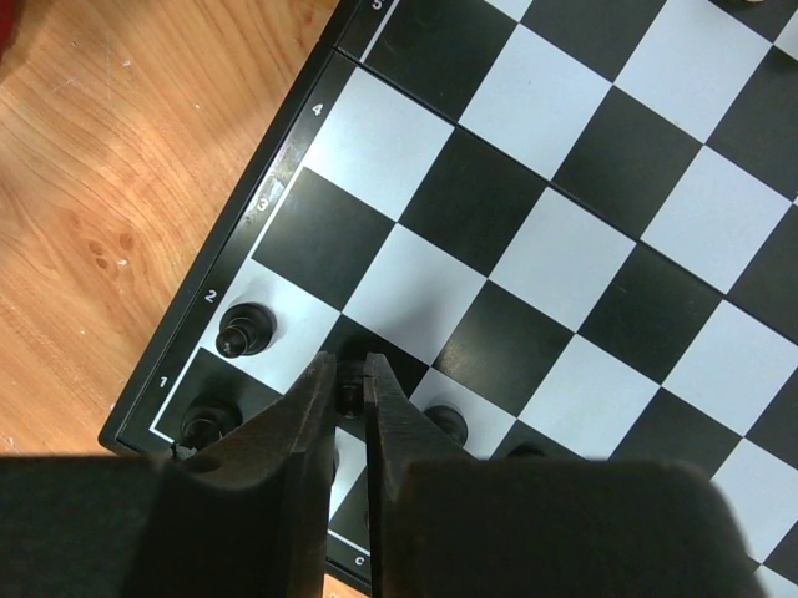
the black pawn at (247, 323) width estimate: 0.6 inches
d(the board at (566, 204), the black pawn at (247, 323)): 3.9 inches
